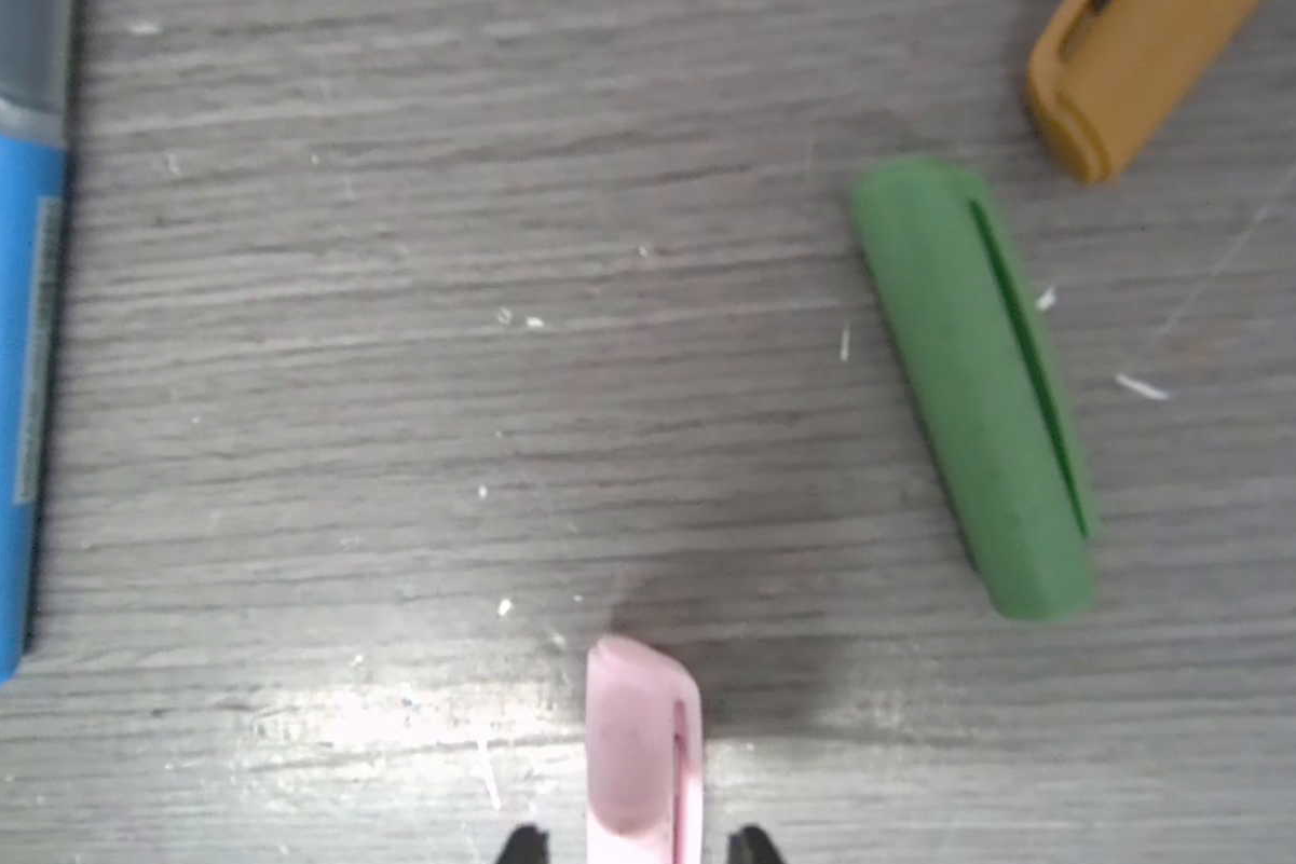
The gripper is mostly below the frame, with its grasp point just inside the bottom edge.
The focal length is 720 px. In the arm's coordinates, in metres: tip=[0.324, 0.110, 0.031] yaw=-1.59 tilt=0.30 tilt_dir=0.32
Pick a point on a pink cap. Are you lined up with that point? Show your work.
Pink cap: pixel (635, 851)
Spot straight below the gripper: (655, 858)
Gap right in the image ≈ -0.002 m
Gap up in the image ≈ 0.001 m
Image right, in the arm's axes = (cos(yaw), sin(yaw)) = (cos(-1.59), sin(-1.59)) = (-0.019, -1.000)
Image up, in the arm's axes = (-sin(yaw), cos(yaw)) = (1.000, -0.019)
Move = gap right × image right + gap up × image up = -0.002 × (-0.019, -1.000) + 0.001 × (1.000, -0.019) = (0.001, 0.002) m
Goal = tip + move = (0.324, 0.110) + (0.001, 0.002) = (0.325, 0.112) m
Length of the move = √(0.001² + 0.002²) = 0.002 m
Lined up (within 0.02 m)? 0.002 < 0.02, so yes
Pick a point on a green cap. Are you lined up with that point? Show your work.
Green cap: pixel (951, 285)
Spot straight below the gripper: (655, 858)
Gap right in the image ≈ 0.036 m
Gap up in the image ≈ 0.070 m
Image right, in the arm's axes = (cos(yaw), sin(yaw)) = (cos(-1.59), sin(-1.59)) = (-0.019, -1.000)
Image up, in the arm's axes = (-sin(yaw), cos(yaw)) = (1.000, -0.019)
Move = gap right × image right + gap up × image up = 0.036 × (-0.019, -1.000) + 0.070 × (1.000, -0.019) = (0.069, -0.037) m
Goal = tip + move = (0.324, 0.110) + (0.069, -0.037) = (0.393, 0.073) m
Length of the move = √(0.069² + (-0.037)²) = 0.078 m
Lined up (within 0.02 m)? 0.078 ≥ 0.02, so no
